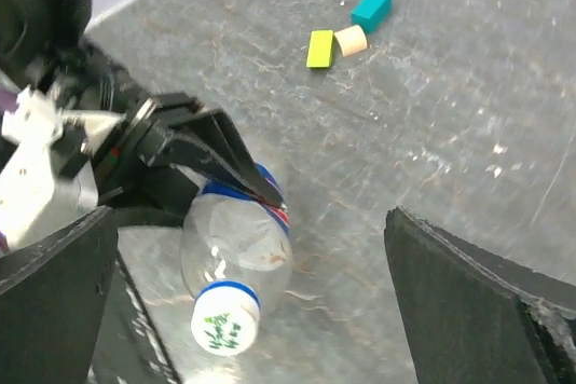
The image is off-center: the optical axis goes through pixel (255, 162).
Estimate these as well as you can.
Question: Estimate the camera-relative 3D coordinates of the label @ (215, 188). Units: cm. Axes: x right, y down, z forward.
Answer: (-2.6, 1.7, 29.8)

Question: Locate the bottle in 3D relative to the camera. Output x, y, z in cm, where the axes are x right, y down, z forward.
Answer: (-1.0, 4.8, 24.3)

